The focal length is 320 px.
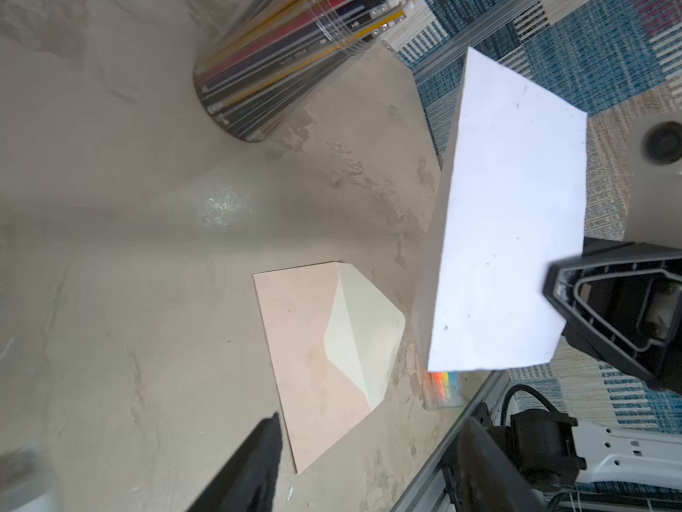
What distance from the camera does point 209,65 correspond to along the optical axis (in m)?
0.285

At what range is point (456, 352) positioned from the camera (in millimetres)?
133

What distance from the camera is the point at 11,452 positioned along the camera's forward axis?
0.549 feet

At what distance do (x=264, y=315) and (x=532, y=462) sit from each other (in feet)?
1.242

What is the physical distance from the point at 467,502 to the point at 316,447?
0.782 feet

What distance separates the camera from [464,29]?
753 mm

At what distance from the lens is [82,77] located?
23.4 centimetres

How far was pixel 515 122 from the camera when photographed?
0.444ft

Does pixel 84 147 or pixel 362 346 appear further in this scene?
pixel 362 346

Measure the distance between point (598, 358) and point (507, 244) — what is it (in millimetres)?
91

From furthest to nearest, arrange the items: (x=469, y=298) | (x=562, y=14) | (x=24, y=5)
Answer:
(x=562, y=14), (x=24, y=5), (x=469, y=298)

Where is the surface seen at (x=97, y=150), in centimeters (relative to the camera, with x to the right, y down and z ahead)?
(-16.1, -6.6, 22.9)

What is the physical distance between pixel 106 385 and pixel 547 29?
92.0cm

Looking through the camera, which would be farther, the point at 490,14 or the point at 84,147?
the point at 490,14

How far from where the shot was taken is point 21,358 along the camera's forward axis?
0.178m

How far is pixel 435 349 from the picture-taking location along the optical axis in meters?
0.130

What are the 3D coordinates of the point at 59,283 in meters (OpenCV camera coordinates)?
(-0.158, 0.014, 0.196)

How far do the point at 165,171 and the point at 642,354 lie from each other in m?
0.329

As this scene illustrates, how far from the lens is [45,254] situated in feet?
0.641

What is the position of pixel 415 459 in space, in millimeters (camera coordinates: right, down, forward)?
(92, 234, 389)

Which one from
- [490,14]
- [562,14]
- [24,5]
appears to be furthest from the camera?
[490,14]

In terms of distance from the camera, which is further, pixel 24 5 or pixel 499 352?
pixel 24 5

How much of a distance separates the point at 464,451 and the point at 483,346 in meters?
0.065
